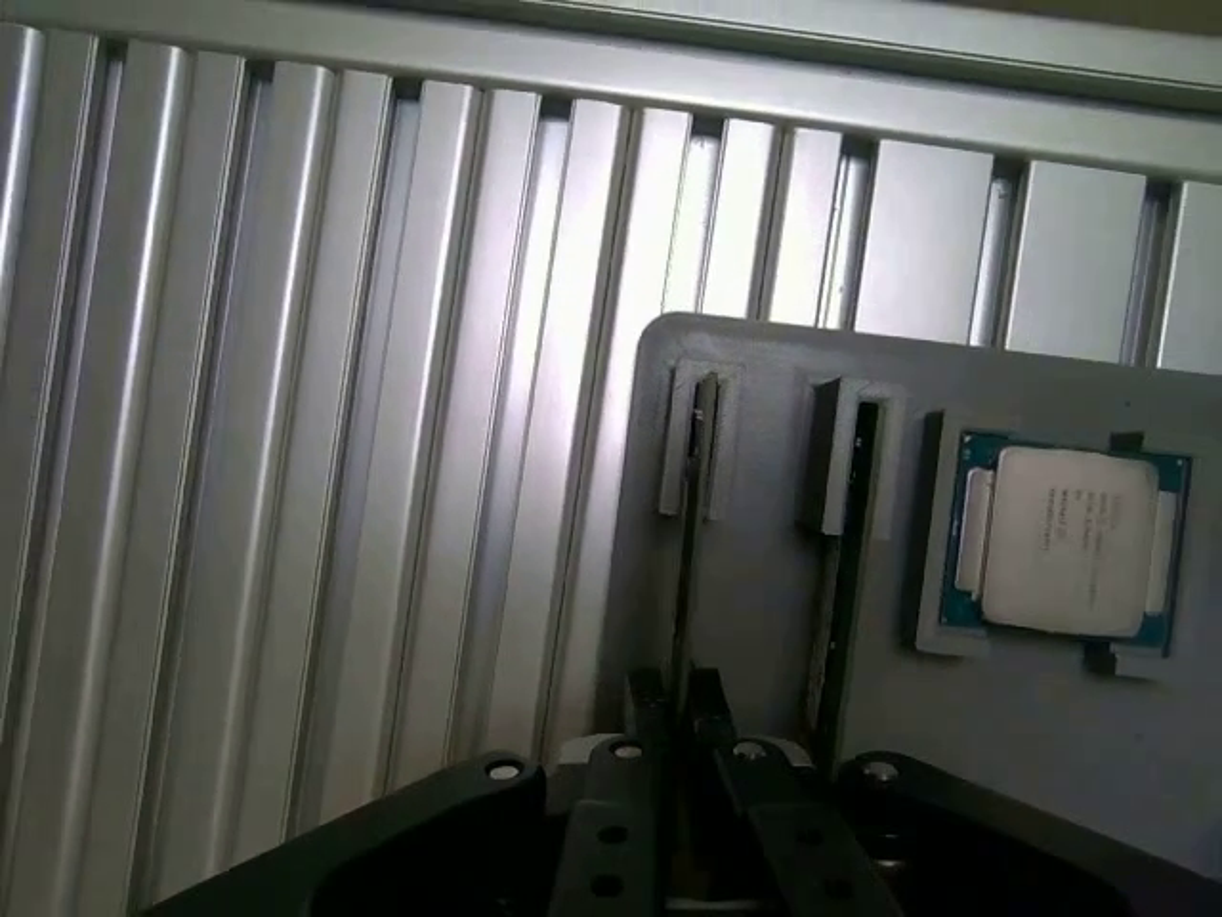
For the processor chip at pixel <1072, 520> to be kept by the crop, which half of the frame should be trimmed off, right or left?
left

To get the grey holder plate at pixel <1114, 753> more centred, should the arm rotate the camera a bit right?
yes

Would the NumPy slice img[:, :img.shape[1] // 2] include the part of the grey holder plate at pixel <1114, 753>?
no

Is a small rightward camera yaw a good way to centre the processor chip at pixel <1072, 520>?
yes

